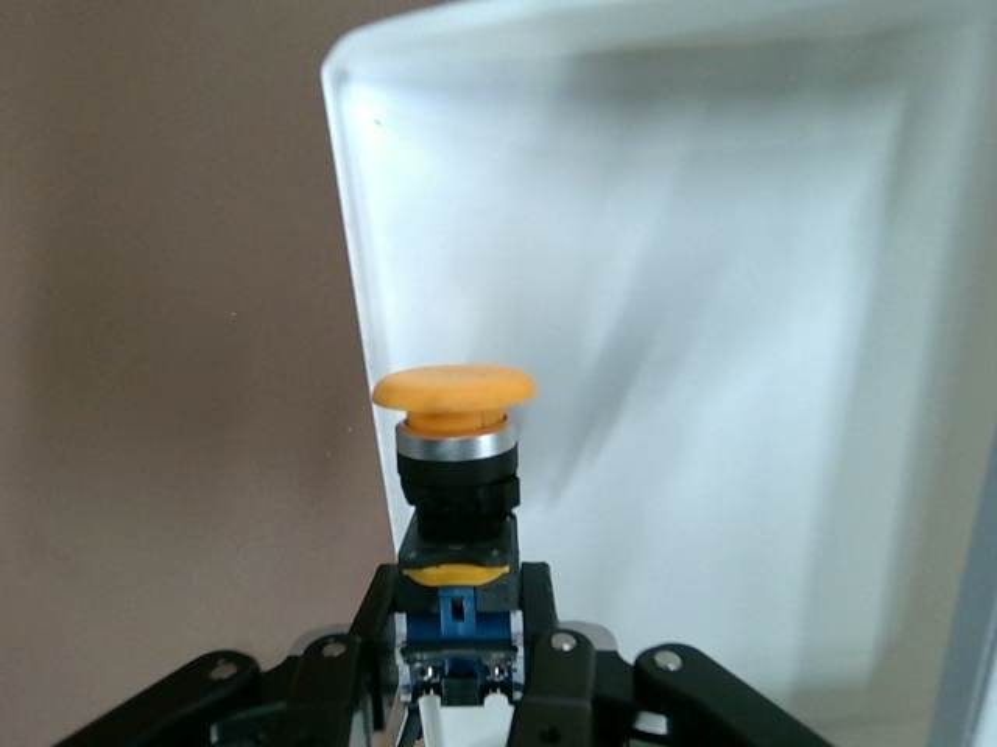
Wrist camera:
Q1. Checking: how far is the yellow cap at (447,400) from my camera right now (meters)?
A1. 0.138 meters

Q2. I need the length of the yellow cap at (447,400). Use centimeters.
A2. 3.7 centimeters

